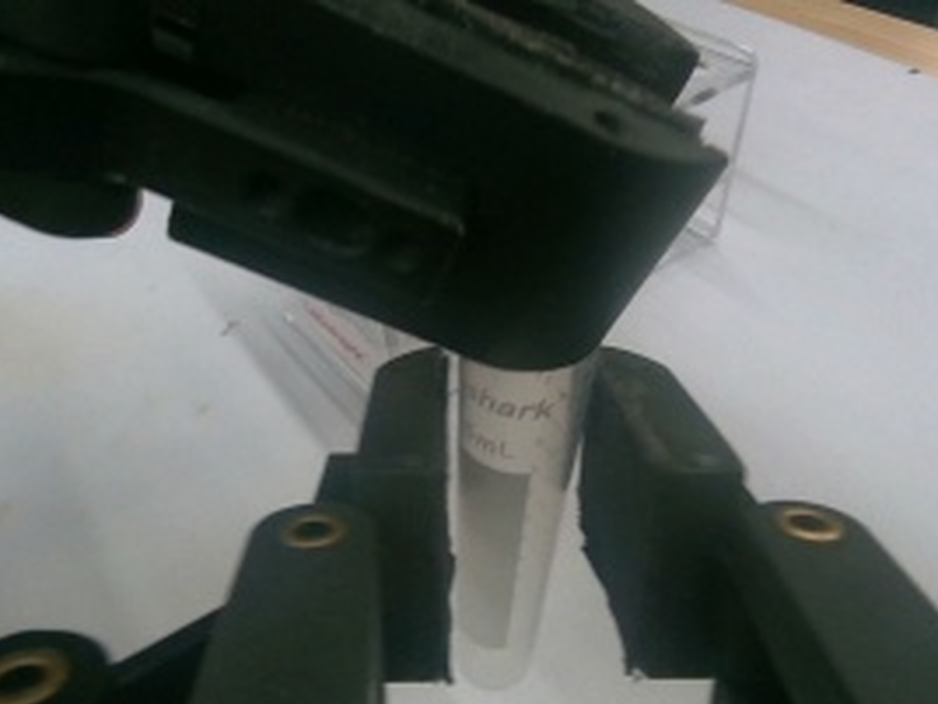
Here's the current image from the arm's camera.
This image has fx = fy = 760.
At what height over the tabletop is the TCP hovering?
94 mm
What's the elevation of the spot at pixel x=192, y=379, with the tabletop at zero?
0 mm
